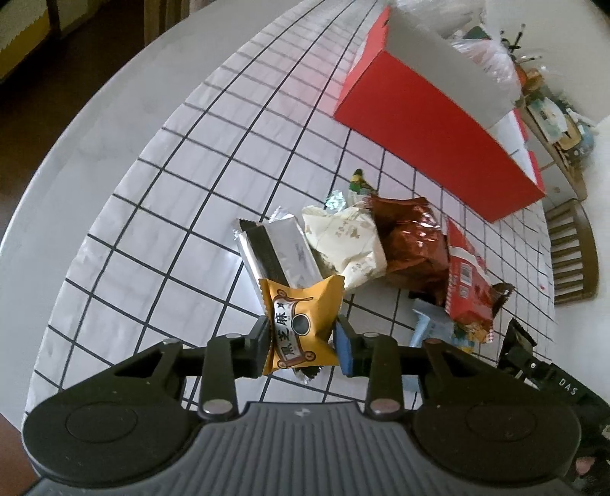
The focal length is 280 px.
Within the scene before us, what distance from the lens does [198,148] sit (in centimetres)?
22.5

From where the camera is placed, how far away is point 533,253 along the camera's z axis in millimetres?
400

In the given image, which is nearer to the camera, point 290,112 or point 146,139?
point 146,139

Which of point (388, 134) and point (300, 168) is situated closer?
point (300, 168)

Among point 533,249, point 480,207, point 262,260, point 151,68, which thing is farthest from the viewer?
point 533,249

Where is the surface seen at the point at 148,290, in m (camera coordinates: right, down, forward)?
(-0.108, 0.026, 0.178)

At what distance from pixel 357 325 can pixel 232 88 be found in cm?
26.4

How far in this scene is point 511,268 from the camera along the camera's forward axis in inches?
13.89

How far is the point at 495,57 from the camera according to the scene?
1.348 feet

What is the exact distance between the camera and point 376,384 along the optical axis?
68 mm

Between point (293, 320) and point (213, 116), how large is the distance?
0.209m

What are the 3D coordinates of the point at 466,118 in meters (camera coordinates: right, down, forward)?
(0.162, -0.133, 0.224)

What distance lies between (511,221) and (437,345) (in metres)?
0.449

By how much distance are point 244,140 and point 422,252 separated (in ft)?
0.599

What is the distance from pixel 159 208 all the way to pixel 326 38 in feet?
1.239

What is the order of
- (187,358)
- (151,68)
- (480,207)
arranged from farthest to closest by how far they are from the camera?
(480,207) → (151,68) → (187,358)

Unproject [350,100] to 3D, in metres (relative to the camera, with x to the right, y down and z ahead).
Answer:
(0.050, -0.159, 0.263)

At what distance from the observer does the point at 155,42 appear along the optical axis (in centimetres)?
24.5

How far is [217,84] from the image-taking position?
254mm

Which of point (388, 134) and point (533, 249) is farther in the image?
point (533, 249)

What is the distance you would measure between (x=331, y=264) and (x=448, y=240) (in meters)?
0.116

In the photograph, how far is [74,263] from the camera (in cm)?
16.0

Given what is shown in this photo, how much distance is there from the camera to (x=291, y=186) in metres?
0.248
